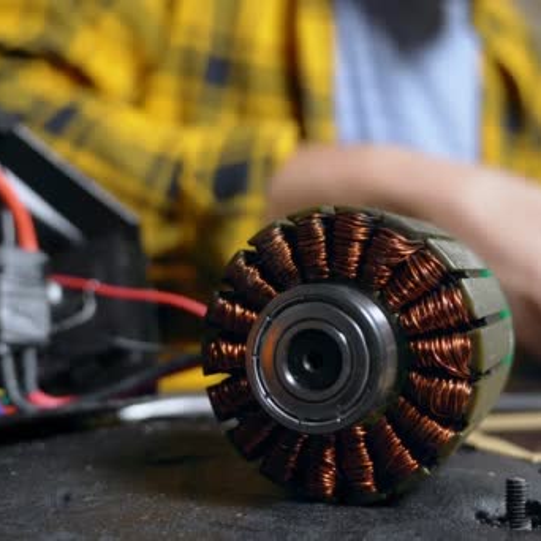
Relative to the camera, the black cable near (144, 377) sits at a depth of 37.1 centimetres.
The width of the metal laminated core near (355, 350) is 6.6 centimetres.
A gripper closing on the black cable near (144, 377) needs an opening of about 0.4 centimetres.
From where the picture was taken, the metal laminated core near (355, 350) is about 29.3 centimetres away.
